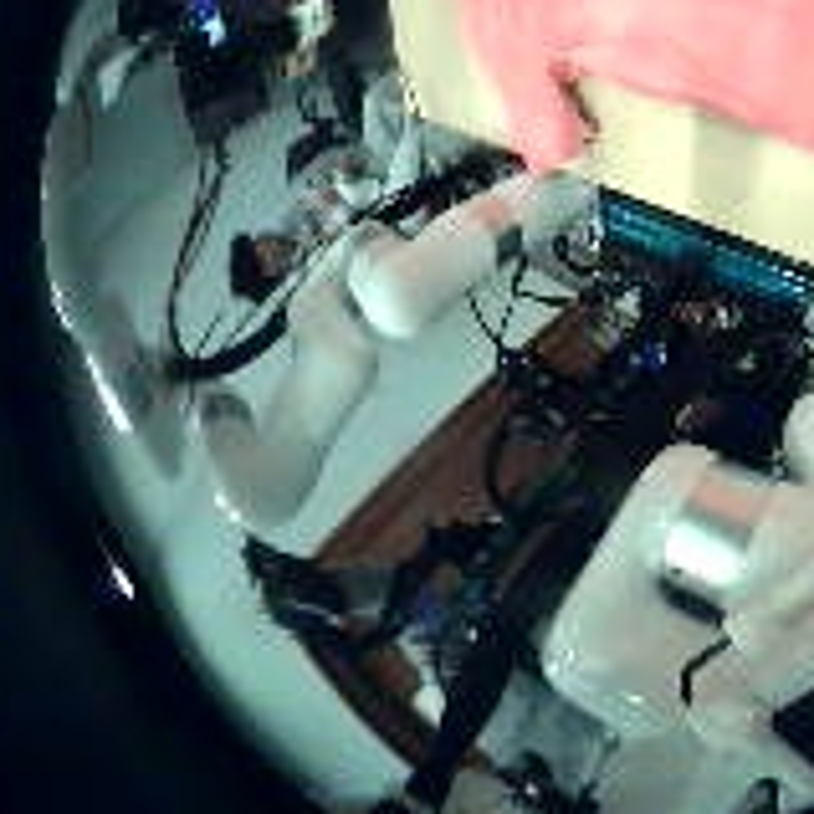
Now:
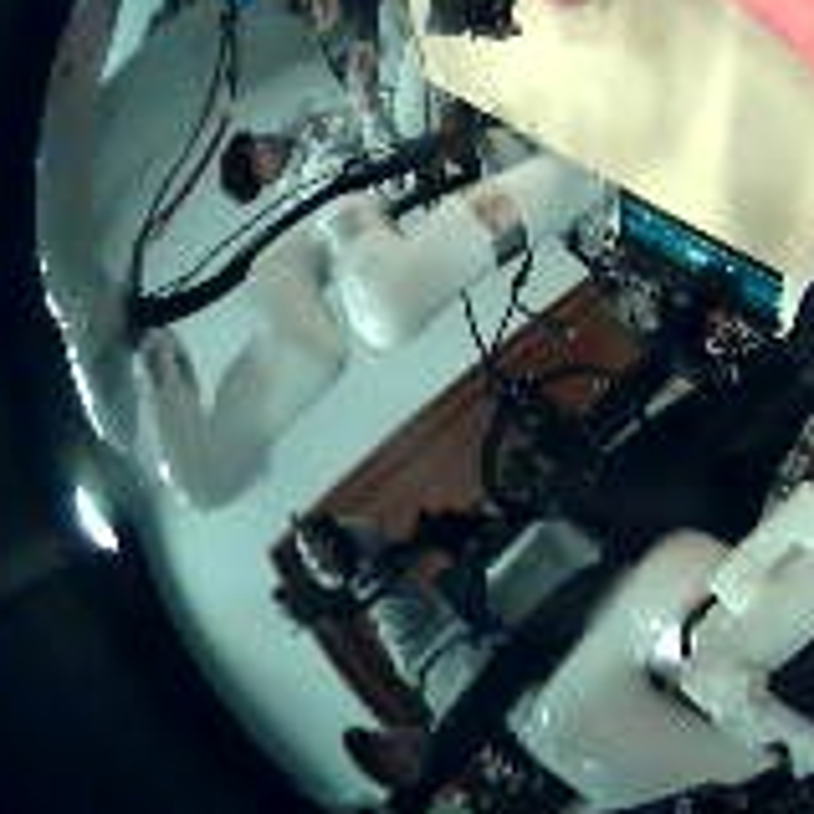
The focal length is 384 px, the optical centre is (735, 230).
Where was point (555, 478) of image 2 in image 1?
[564, 430]
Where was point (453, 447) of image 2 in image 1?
[450, 480]
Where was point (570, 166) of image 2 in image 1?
[555, 171]
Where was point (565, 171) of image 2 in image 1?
[551, 177]
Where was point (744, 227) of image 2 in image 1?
[711, 213]
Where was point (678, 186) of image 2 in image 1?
[649, 183]
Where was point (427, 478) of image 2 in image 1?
[427, 513]
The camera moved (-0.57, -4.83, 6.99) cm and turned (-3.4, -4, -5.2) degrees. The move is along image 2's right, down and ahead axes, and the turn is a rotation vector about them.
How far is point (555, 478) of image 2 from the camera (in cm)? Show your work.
In image 1: (564, 430)
Lens distortion: too large to triangulate
Depth ≈ 23.7 cm
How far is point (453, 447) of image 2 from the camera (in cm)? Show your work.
In image 1: (450, 480)
Lens distortion: too large to triangulate
Depth ≈ 113.9 cm
